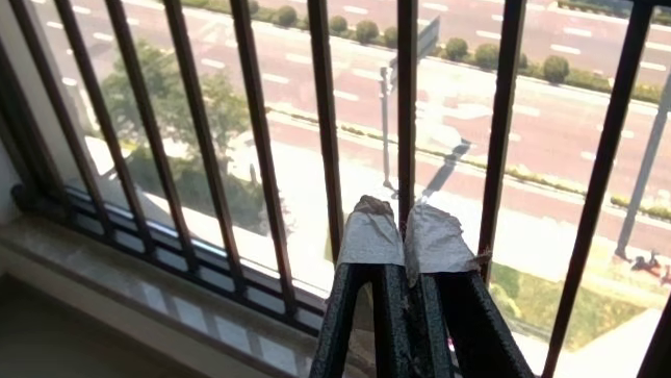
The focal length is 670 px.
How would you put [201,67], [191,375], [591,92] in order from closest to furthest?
1. [591,92]
2. [201,67]
3. [191,375]

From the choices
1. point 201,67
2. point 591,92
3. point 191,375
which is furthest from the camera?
point 191,375

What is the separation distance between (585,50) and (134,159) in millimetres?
1055

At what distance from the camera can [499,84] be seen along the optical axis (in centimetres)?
83.8

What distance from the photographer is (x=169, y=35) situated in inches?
46.47

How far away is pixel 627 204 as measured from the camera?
2.752 feet

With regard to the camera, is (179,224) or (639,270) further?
(179,224)

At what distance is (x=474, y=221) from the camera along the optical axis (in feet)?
3.190

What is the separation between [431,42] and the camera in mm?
864

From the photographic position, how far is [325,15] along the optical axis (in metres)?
0.939

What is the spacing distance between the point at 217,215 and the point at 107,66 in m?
0.362

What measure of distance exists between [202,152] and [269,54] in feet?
1.084

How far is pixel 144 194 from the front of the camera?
158.9 cm

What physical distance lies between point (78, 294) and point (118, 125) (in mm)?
549

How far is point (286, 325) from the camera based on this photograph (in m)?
1.454

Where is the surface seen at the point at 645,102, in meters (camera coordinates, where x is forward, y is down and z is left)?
(0.751, -0.095, -0.344)

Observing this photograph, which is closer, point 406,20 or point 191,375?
point 406,20

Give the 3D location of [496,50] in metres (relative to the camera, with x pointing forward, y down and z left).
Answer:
(0.819, -0.164, -0.192)

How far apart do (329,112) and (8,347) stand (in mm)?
1283

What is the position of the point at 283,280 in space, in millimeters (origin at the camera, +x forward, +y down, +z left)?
(1390, 191, 109)

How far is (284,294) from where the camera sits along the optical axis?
4.628 ft

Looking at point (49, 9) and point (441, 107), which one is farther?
point (49, 9)

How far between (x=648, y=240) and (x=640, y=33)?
0.280 meters
